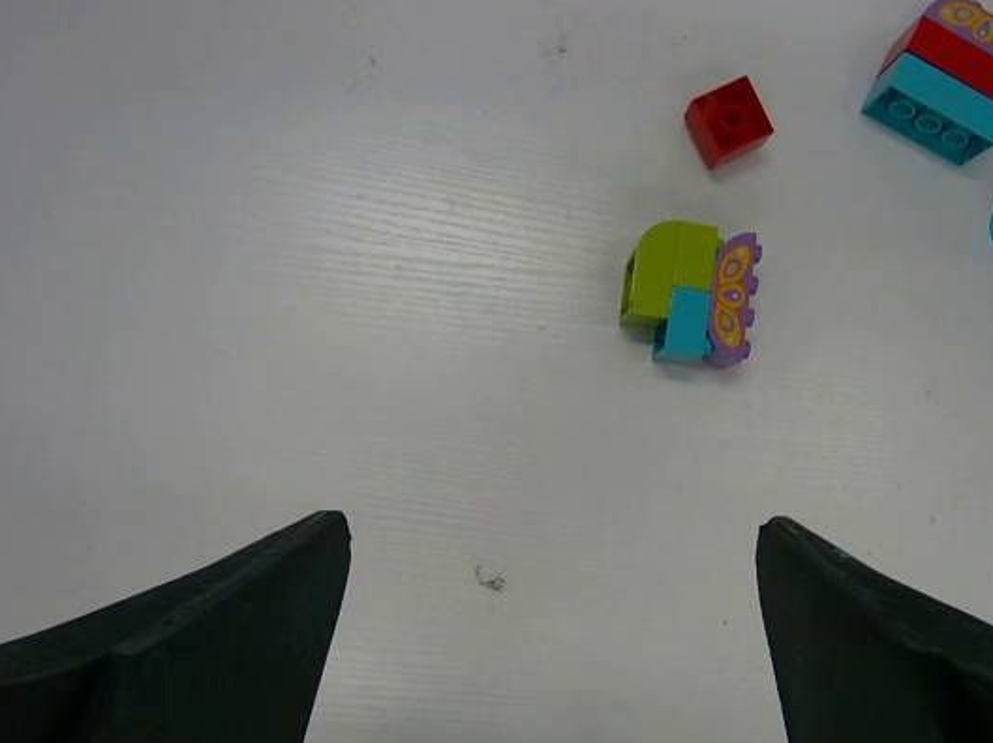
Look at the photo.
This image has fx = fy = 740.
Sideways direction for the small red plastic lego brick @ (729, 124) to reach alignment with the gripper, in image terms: left.
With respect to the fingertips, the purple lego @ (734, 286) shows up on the right side of the frame.
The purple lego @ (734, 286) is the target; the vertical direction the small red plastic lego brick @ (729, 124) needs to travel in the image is down.
